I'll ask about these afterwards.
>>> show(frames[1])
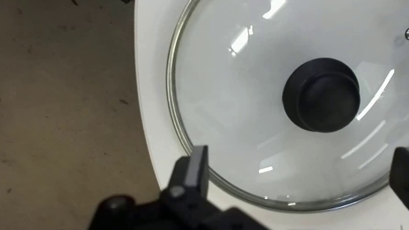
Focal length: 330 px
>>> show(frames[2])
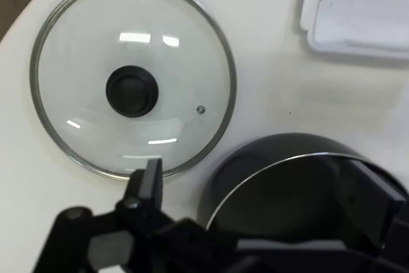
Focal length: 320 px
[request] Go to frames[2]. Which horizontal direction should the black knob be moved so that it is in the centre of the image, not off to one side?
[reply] Right.
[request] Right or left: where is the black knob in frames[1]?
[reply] Right.
